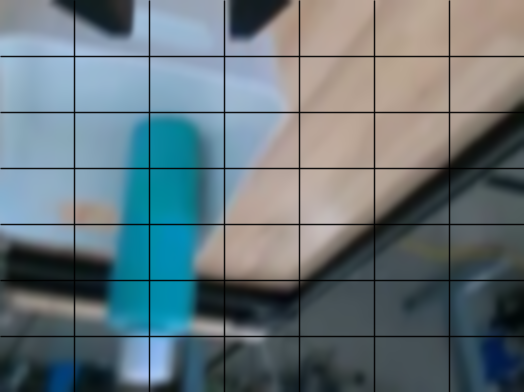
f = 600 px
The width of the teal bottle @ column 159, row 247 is 0.05m.
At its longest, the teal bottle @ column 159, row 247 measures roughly 0.16m.
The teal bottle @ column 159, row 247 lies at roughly 0.35m from the camera.
